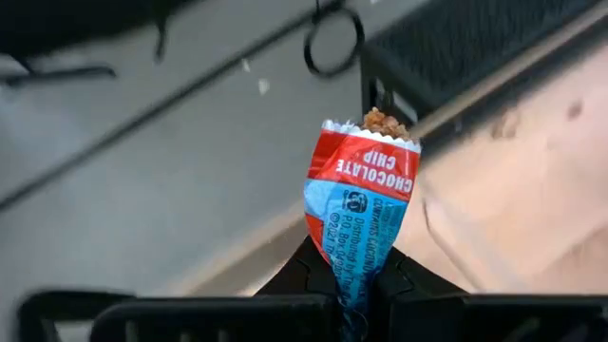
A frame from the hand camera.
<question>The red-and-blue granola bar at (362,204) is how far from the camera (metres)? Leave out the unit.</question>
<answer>0.070</answer>
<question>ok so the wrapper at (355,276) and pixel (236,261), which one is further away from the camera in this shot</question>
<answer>pixel (236,261)</answer>
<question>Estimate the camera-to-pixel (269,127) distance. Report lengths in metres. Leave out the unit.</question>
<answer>1.253</answer>
